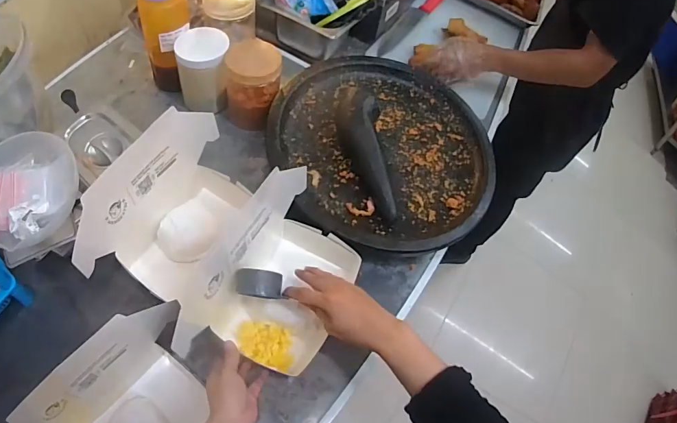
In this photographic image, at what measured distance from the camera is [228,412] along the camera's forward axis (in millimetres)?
392

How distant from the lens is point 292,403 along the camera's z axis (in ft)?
1.702

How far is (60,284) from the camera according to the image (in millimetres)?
506

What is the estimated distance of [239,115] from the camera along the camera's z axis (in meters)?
0.681

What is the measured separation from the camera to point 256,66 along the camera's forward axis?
2.056 ft

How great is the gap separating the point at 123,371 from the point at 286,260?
0.272m

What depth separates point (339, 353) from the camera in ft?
1.864

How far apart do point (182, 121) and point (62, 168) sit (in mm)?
173

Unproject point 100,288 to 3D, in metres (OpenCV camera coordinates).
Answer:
(-0.334, 0.116, 0.531)

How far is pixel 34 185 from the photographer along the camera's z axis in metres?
0.446

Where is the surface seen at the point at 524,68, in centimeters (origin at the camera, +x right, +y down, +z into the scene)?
(37.5, -26.0, 73.3)

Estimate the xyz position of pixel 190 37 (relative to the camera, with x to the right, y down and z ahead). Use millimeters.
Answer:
(-228, -283, 612)

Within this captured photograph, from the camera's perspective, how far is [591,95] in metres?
0.835

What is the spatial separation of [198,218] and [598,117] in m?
0.922

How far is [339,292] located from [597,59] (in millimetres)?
672

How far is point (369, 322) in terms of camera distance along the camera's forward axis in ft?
1.465

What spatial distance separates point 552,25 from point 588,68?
16.1 cm
